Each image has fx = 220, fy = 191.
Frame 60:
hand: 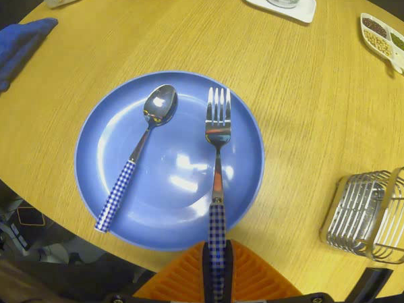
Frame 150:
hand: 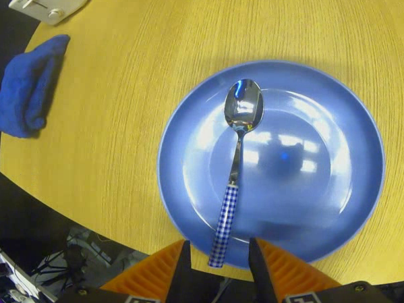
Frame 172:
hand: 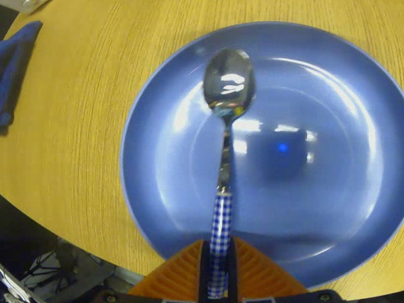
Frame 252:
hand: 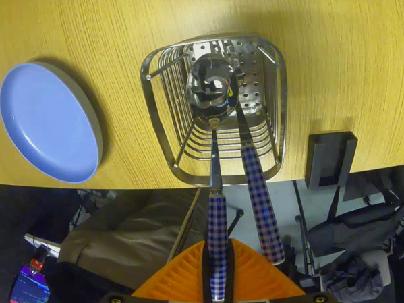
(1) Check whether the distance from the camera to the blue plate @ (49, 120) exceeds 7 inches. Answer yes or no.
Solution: Yes.
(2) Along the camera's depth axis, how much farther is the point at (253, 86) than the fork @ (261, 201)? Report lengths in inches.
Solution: 3.1 inches.
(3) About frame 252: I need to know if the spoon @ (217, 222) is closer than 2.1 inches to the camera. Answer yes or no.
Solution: No.
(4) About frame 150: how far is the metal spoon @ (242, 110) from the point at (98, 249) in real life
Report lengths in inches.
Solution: 35.5 inches.
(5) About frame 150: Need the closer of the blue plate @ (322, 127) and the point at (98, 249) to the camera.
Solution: The blue plate @ (322, 127).
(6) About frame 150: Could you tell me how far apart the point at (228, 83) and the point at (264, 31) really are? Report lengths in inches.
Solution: 3.8 inches.
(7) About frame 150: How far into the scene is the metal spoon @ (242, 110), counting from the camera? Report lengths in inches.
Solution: 7.5 inches.
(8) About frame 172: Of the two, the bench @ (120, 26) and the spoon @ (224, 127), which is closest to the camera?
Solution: The spoon.
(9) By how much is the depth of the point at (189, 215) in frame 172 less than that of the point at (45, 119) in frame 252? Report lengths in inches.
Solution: 4.8 inches.
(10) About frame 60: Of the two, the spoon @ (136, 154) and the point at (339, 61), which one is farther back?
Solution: The point at (339, 61).
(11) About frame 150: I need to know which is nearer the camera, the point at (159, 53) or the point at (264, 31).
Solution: The point at (264, 31).
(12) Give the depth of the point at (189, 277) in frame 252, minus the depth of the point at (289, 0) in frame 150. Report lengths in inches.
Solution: -4.3 inches.
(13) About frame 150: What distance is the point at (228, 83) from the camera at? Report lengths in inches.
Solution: 7.7 inches.
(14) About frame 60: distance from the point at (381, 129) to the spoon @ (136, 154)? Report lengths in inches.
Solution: 13.5 inches.
